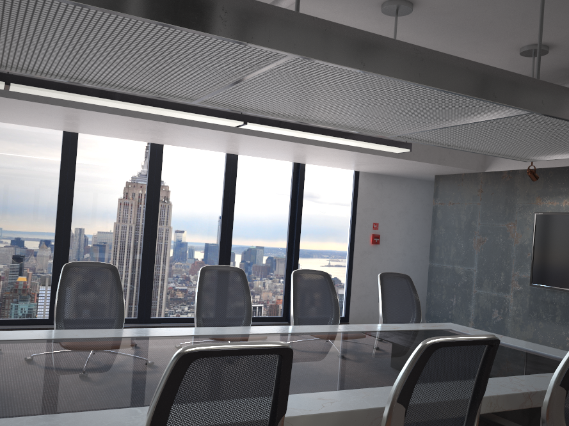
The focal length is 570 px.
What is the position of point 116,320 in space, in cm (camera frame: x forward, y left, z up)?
(408, 122, -78)

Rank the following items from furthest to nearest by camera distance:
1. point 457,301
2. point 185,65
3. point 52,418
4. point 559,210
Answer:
point 457,301 > point 559,210 > point 185,65 > point 52,418

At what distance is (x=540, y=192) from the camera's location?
743cm

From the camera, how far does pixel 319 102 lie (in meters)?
3.56

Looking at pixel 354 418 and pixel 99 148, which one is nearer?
pixel 354 418

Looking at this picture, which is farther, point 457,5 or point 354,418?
point 457,5

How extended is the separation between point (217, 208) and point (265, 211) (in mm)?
799

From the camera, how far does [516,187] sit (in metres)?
7.76

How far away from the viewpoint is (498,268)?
7.91 meters

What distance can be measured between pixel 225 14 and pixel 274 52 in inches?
10.9

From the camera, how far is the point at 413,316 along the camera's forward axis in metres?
5.43

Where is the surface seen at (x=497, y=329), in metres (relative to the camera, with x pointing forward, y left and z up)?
(7.84, -2.93, -1.60)

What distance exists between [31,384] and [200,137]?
15.5 ft

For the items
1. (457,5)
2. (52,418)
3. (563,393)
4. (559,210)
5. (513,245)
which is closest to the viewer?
(52,418)

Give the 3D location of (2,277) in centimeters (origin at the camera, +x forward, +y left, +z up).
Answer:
(699, 352, -81)

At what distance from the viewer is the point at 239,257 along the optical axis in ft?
28.0

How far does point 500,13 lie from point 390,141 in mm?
1803

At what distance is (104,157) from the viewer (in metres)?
7.58

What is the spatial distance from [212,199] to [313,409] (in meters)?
6.12

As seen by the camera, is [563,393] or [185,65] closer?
[563,393]

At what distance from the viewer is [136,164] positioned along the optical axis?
778 cm

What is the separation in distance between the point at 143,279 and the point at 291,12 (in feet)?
19.5

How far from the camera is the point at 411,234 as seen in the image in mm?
10037
